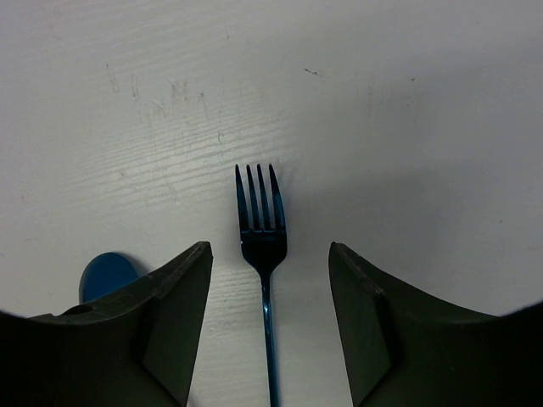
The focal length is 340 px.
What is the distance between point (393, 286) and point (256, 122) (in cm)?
10.4

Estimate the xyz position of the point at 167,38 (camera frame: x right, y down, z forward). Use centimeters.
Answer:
(-4.9, -7.9, 16.1)

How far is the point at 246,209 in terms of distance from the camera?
0.551ft

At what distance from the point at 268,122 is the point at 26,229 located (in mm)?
146

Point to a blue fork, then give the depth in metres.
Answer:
[261, 232], 0.170 metres

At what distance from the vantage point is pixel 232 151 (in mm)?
167

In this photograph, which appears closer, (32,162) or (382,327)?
(382,327)

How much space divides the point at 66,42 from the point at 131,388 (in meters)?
0.169

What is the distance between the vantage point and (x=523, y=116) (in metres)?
0.152

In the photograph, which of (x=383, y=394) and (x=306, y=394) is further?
(x=306, y=394)

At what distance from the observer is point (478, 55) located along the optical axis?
0.150m

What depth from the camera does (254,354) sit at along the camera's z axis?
18.4 cm

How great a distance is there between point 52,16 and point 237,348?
0.643ft

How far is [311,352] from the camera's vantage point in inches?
7.14

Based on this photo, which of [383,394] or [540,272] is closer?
[383,394]

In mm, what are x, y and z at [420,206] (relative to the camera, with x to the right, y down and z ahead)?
(75, 2, 163)

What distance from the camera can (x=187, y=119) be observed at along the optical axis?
166mm

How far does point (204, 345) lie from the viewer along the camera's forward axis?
0.610 feet
